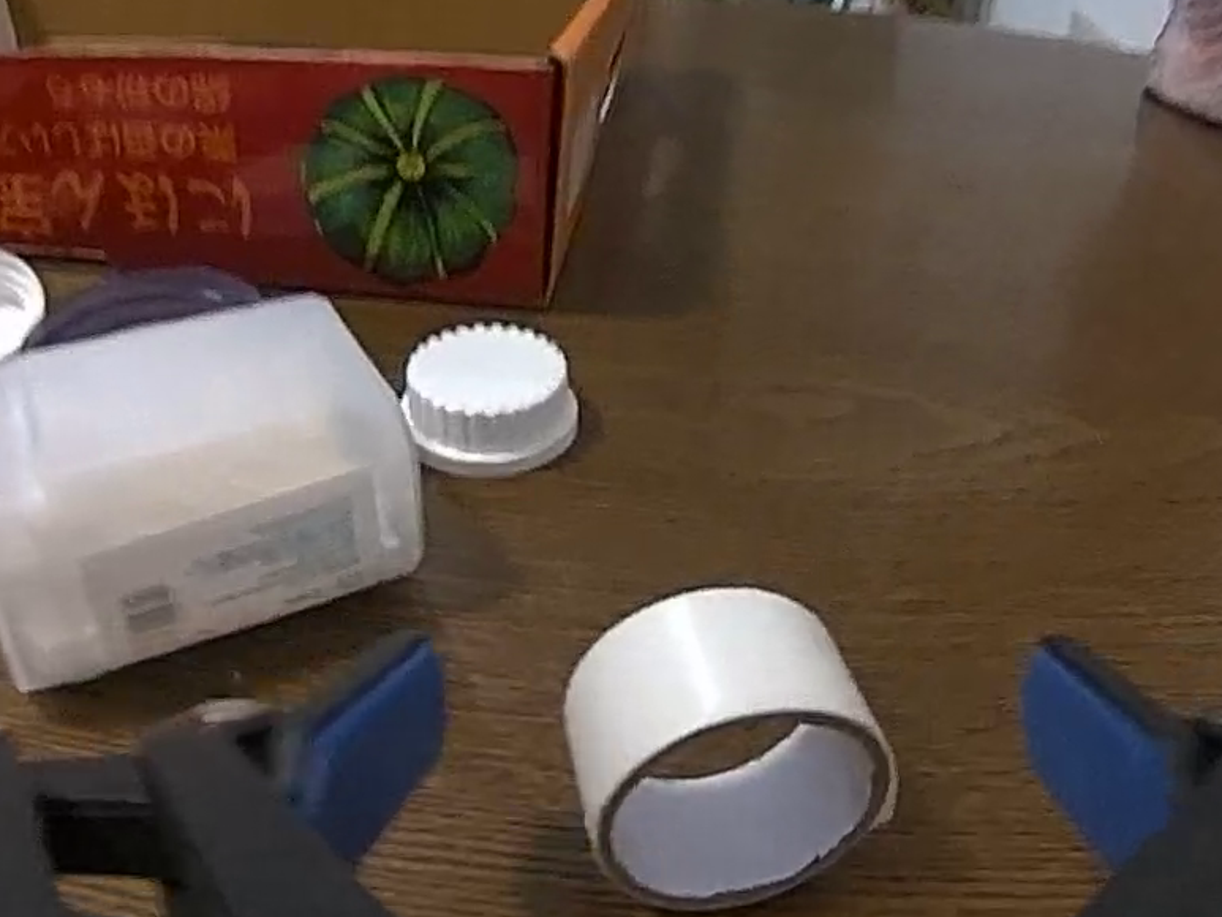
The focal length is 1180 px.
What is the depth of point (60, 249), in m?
0.307
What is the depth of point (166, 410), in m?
0.194
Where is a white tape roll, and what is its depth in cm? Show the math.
Position in the image: (688, 667)
Edge pixels: (584, 814), (852, 680)
Apparent size = √((852 - 584)² + (814 - 680)²) = 300 px
True size ≈ 4.1 cm
Depth = focal length · true size / apparent size = 1180 · 4.1 / 300 = 16.1 cm
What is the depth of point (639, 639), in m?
0.161
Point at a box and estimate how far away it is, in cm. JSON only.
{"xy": [337, 103], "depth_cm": 28.4}
